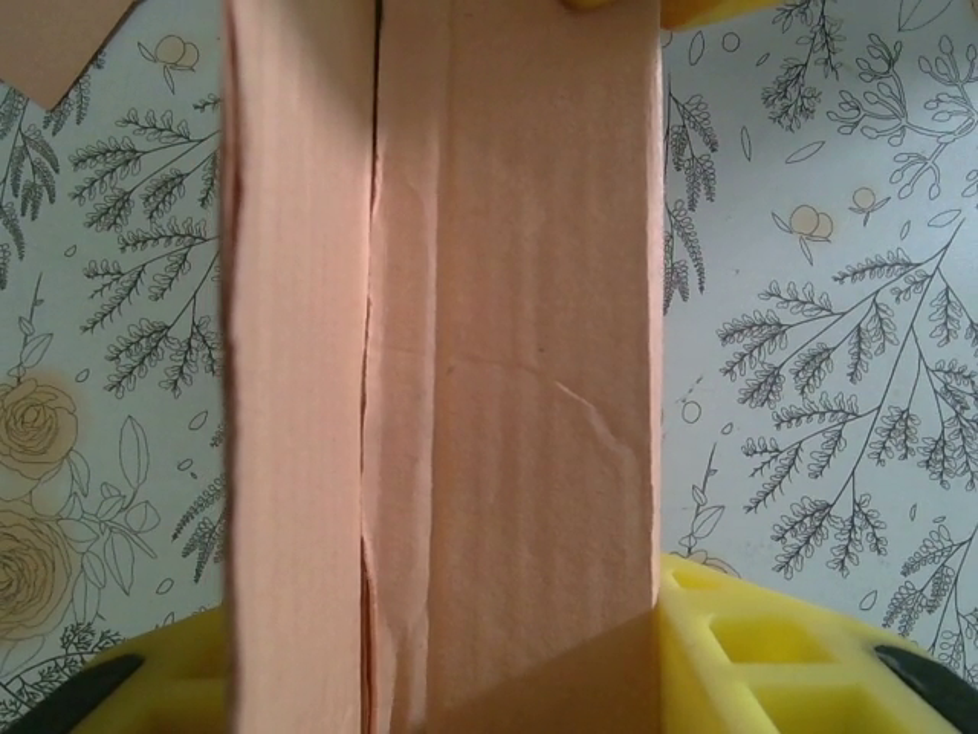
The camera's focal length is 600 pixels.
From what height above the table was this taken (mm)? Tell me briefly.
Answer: It's 175 millimetres up.
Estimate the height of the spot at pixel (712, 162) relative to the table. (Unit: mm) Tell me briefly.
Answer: Its height is 0 millimetres.
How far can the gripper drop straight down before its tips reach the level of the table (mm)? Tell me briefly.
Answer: I'd estimate 79 millimetres.
